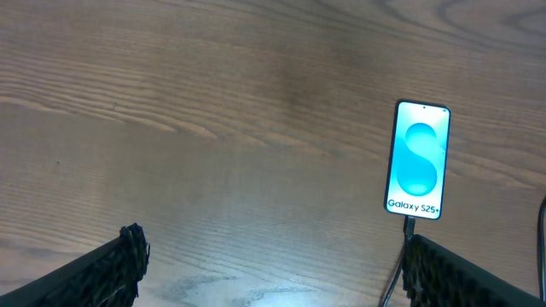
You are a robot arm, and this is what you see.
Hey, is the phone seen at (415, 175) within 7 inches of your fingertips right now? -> no
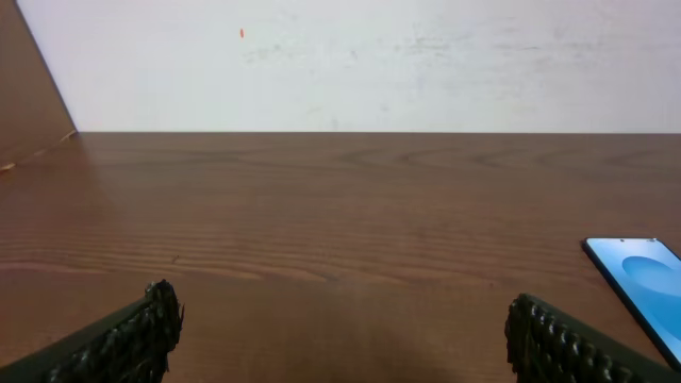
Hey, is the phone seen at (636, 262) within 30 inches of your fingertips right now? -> yes
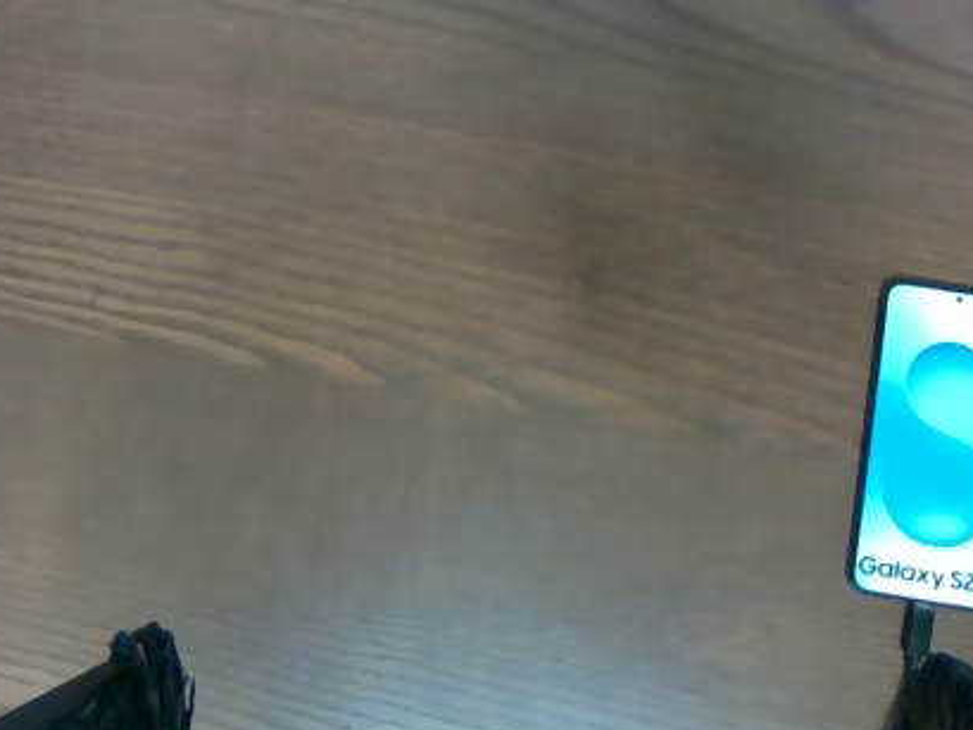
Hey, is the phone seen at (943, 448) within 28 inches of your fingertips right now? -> yes
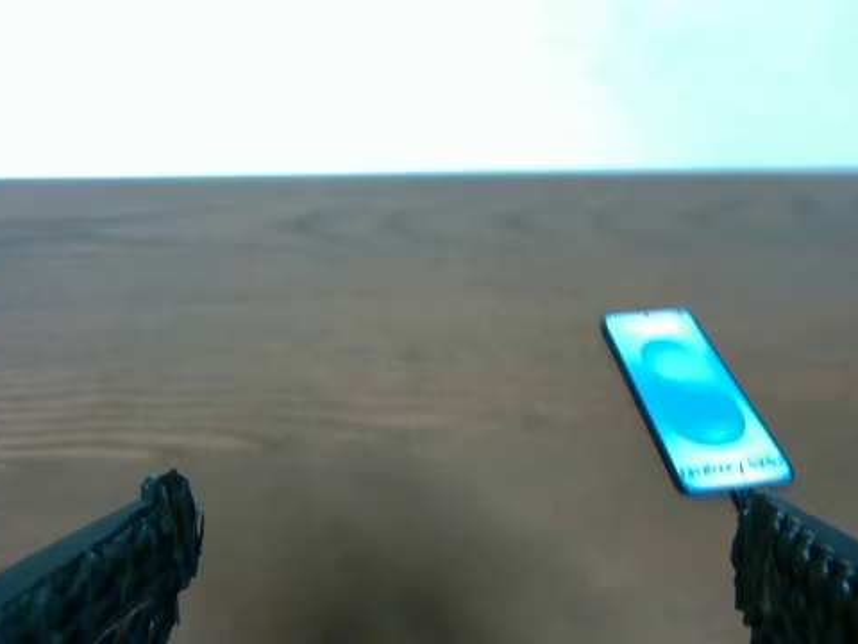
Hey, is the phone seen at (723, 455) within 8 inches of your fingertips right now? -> no
